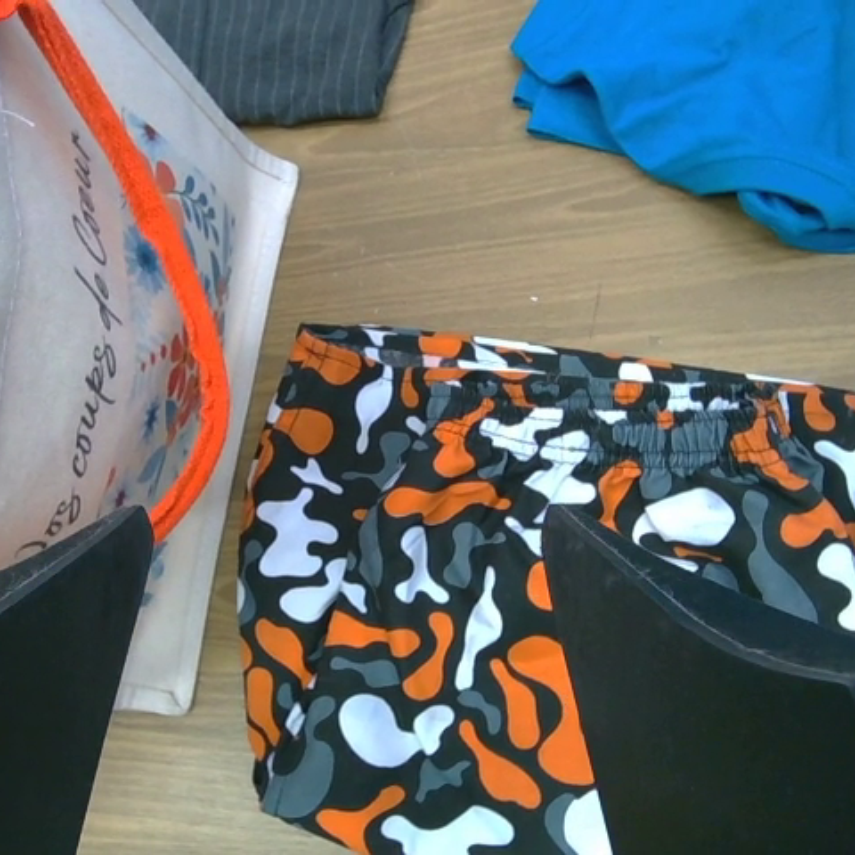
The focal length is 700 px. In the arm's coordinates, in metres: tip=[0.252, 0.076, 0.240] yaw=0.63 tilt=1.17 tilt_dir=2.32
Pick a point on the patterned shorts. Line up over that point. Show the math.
Patterned shorts: pixel (414, 720)
Spot straight below the gripper: (478, 583)
Error right in the image: about -0.037 m
Error up in the image: about -0.062 m
Image right, in the arm's axes = (cos(yaw), sin(yaw)) = (cos(0.63), sin(0.63)) = (0.808, 0.589)
Image up, in the arm's axes = (-sin(yaw), cos(yaw)) = (-0.589, 0.808)
Move = error right * image right + error up * image up = -0.037 * (0.808, 0.589) + (-0.062) * (-0.589, 0.808) = (0.007, -0.072) m
New position = tip + move = (0.252, 0.076) + (0.007, -0.072) = (0.259, 0.004) m
Length of the move = sqrt(0.007^2 + (-0.072)^2) = 0.072 m
Lined up already (within 0.02 m)? 0.072 >= 0.02, so no
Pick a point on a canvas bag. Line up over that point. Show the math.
Canvas bag: pixel (118, 214)
Spot straight below the gripper: (478, 583)
Error right in the image: about -0.121 m
Error up in the image: about 0.144 m
Image right, in the arm's axes = (cos(yaw), sin(yaw)) = (cos(0.63), sin(0.63)) = (0.808, 0.589)
Image up, in the arm's axes = (-sin(yaw), cos(yaw)) = (-0.589, 0.808)
Move = error right * image right + error up * image up = -0.121 * (0.808, 0.589) + 0.144 * (-0.589, 0.808) = (-0.183, 0.045) m
New position = tip + move = (0.252, 0.076) + (-0.183, 0.045) = (0.069, 0.121) m
Length of the move = sqrt((-0.183)^2 + 0.045^2) = 0.188 m
Lined up already (within 0.02 m)? 0.188 >= 0.02, so no
